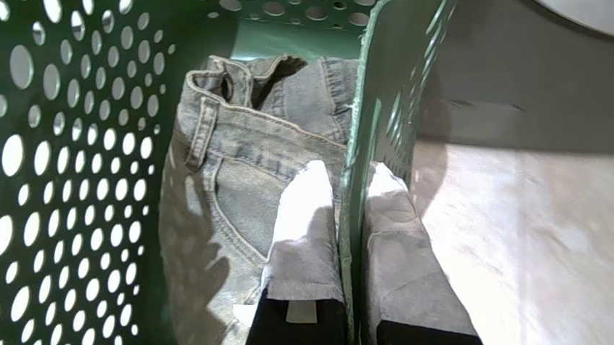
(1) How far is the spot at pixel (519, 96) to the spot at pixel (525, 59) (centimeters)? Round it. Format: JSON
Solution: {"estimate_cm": 3}
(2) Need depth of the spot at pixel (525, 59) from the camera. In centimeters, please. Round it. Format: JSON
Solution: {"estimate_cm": 43}
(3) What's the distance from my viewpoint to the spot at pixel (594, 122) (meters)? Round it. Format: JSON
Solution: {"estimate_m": 0.42}
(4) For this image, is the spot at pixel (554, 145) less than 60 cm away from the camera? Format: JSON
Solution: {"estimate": true}
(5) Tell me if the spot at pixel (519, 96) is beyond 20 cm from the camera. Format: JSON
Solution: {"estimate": true}
